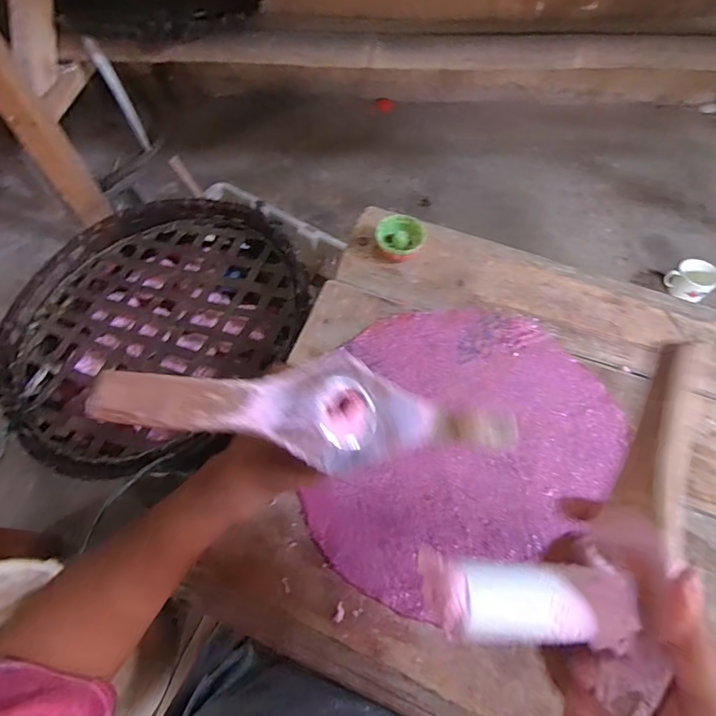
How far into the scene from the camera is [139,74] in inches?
50.26

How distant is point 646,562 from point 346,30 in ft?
3.058

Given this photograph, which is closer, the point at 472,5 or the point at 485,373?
the point at 485,373

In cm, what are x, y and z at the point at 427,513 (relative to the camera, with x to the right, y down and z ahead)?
(6.8, 15.0, 44.0)

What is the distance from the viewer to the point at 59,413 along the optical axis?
0.645m

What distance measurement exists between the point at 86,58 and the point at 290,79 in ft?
2.322

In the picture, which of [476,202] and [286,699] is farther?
[476,202]

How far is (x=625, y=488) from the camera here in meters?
0.243

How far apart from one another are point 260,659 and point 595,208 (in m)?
1.156

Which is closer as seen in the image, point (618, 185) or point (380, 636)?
point (380, 636)

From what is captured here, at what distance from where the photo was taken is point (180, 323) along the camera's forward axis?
0.668 meters

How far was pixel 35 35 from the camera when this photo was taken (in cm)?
75.9

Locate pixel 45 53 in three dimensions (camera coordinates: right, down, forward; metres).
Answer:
(-0.546, -0.535, 0.779)

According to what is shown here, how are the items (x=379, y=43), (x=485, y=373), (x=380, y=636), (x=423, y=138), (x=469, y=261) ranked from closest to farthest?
(x=380, y=636) < (x=485, y=373) < (x=469, y=261) < (x=379, y=43) < (x=423, y=138)

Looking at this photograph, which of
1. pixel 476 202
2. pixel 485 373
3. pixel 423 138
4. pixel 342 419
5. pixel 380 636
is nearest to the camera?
pixel 342 419

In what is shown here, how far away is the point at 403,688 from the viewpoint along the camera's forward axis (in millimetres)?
384

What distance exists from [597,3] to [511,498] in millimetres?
1296

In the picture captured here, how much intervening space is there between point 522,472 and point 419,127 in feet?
3.827

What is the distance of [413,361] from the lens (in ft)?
1.690

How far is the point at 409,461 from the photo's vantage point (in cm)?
46.2

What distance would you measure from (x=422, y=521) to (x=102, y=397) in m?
0.314

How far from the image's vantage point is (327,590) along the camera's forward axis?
41.0cm

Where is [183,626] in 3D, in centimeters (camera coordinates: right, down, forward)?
(-25.3, 39.0, 68.5)
